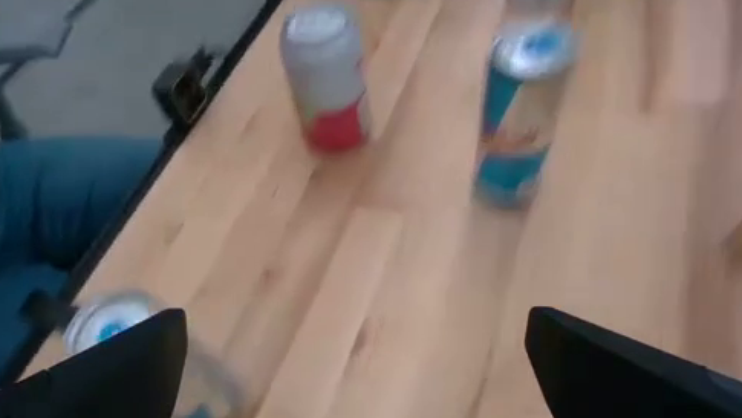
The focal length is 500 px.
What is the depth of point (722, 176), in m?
0.378
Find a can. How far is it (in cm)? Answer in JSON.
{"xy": [322, 46], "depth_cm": 36.6}
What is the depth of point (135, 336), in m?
0.088
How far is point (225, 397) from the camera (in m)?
0.327
